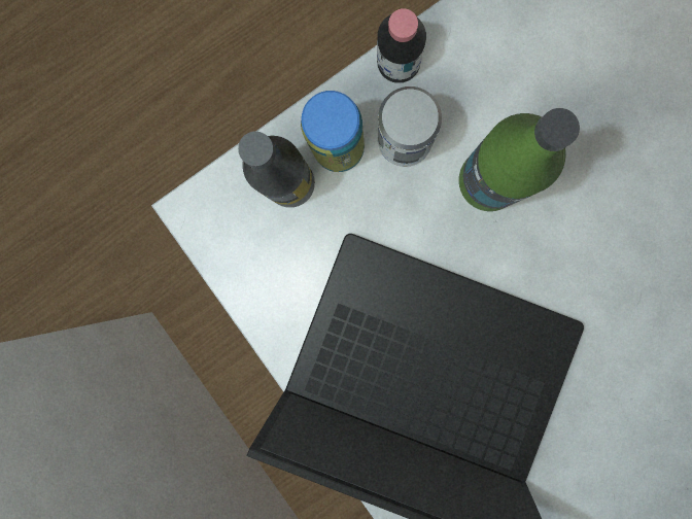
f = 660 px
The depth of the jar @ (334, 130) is 0.647 meters.
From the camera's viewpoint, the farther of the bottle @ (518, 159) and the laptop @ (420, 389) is the laptop.
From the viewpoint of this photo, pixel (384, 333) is 0.781 meters away.
